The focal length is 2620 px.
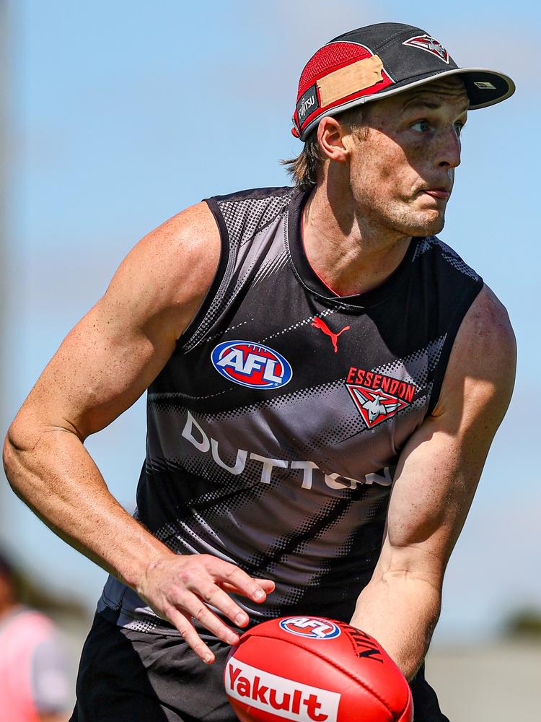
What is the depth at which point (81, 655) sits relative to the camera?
1029 cm

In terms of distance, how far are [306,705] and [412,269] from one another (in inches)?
90.7

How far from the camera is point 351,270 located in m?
9.51

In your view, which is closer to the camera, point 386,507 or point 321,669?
point 321,669

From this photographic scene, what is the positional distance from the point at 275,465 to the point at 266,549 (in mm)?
438

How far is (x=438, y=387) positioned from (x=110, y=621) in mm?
1593

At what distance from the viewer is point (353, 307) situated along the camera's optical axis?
371 inches

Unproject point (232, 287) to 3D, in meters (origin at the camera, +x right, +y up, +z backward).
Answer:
(-0.13, 0.26, -9.20)

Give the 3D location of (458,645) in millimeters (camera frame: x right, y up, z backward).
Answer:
(2875, -4354, -40128)

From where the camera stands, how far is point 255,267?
30.6 feet

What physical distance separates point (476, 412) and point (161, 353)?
1.17 m

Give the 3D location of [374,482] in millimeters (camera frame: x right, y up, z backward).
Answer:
(387, -451, -9727)

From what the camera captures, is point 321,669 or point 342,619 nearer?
point 321,669

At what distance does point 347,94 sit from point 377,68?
244 mm

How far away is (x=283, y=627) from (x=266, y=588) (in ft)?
1.34

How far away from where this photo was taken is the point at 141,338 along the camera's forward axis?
9078 millimetres

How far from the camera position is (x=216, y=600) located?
303 inches

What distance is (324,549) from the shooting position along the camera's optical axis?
9899 mm

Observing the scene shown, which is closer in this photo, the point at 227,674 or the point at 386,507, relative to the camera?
the point at 227,674

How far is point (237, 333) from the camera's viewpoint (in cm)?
928

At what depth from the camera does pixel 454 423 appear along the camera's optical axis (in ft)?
31.0
